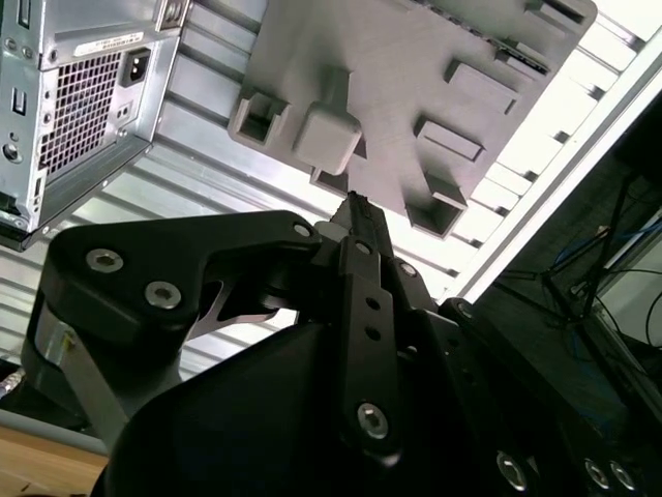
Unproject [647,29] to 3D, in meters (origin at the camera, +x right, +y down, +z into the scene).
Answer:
(0.232, -0.158, 0.297)

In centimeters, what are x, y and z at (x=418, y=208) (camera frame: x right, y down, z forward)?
(8.1, -3.4, 37.4)

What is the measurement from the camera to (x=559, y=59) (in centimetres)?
30.3

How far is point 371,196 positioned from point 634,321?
1384 millimetres

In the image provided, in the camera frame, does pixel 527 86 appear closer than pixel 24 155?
No

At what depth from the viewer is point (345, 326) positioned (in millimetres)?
82

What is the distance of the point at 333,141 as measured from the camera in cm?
20.3

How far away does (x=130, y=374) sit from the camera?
7.0 centimetres

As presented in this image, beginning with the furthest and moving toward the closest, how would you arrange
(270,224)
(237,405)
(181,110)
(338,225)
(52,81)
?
(181,110), (52,81), (338,225), (270,224), (237,405)

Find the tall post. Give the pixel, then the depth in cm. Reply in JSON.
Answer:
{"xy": [326, 135], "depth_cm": 20.2}

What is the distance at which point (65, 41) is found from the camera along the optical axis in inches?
6.88

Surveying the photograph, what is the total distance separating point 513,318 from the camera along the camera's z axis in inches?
57.55

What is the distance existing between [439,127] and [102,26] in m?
0.236

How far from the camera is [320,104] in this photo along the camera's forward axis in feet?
0.665

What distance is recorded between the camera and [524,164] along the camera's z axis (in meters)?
0.354

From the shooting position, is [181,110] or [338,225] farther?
[181,110]

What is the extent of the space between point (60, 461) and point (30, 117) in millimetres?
917

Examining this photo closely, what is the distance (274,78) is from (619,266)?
1.283 meters
